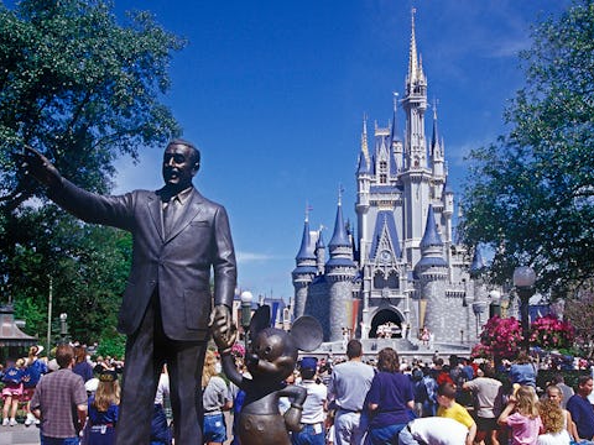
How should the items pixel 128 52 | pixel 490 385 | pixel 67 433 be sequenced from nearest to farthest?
pixel 67 433 → pixel 490 385 → pixel 128 52

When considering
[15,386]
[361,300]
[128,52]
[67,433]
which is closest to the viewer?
[67,433]

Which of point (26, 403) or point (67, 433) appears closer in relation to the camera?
point (67, 433)

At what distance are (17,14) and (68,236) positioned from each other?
18.8 feet

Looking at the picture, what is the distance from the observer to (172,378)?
4.58 meters

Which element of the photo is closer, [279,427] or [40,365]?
[279,427]

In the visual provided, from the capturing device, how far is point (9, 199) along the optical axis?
17312mm

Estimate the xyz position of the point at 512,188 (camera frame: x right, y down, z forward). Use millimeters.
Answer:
(5411, -853, 17054)

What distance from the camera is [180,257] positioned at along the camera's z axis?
15.1 ft

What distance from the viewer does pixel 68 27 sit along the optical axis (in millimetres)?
16855

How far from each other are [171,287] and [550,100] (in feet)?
45.2

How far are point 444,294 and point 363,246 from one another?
41.1ft

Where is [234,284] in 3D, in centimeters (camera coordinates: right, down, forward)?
(-42, 42, 469)

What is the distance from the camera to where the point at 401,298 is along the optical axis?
69976mm

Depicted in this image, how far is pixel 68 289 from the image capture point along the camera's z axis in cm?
2056

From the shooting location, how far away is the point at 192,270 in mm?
4628

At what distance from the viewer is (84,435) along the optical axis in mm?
6891

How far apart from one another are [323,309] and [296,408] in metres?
67.5

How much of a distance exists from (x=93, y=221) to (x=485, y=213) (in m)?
14.2

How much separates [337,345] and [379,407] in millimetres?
53817

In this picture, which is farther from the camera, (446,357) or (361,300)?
(361,300)

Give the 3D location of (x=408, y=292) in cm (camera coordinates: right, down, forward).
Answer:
(1155, 721, 7068)

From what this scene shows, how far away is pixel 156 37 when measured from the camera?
733 inches
